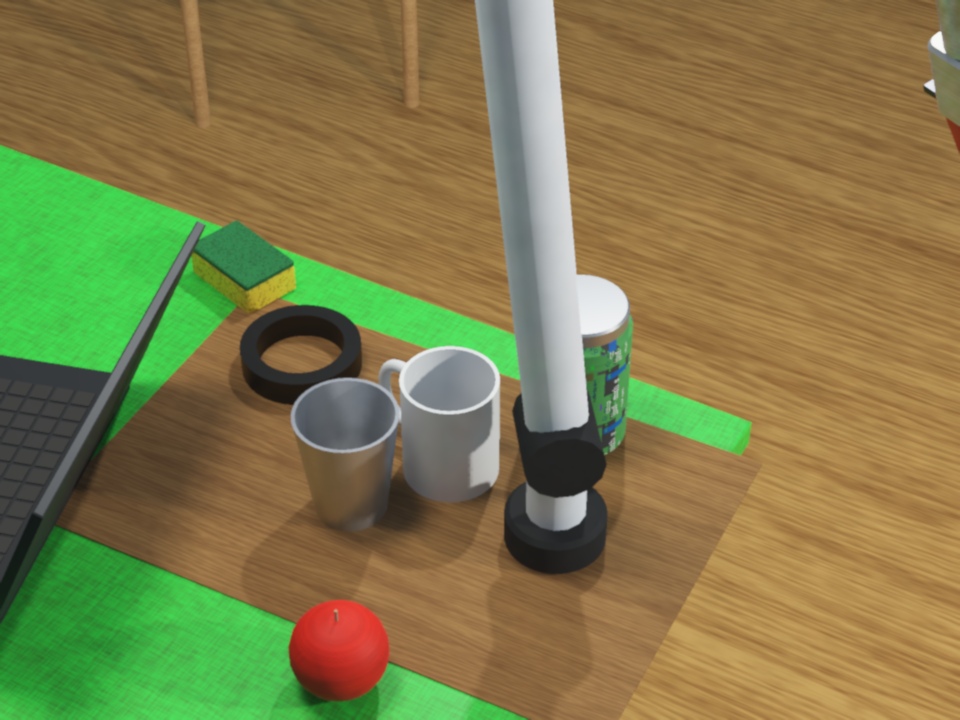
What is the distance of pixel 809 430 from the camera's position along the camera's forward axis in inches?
108.28

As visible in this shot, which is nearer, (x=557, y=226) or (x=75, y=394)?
(x=557, y=226)

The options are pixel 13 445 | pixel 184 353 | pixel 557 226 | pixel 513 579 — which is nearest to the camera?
pixel 557 226

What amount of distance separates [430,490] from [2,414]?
0.37 metres

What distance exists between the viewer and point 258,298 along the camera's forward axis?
166.8 centimetres

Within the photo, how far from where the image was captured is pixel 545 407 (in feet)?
4.40

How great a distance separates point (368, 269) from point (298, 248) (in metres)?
0.13

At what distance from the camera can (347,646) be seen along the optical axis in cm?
130.9

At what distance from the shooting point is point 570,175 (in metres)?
3.23

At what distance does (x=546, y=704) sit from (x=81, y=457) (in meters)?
0.38

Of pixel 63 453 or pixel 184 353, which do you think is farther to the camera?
pixel 184 353

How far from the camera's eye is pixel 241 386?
1.60 m

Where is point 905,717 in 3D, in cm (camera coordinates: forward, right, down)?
(235.8, 54.1, 45.5)

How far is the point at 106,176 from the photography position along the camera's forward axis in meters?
3.23

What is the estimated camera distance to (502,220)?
1246mm

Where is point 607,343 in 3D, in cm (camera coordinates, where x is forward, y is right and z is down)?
(145.1, 10.0, -1.3)

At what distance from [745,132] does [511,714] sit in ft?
7.02
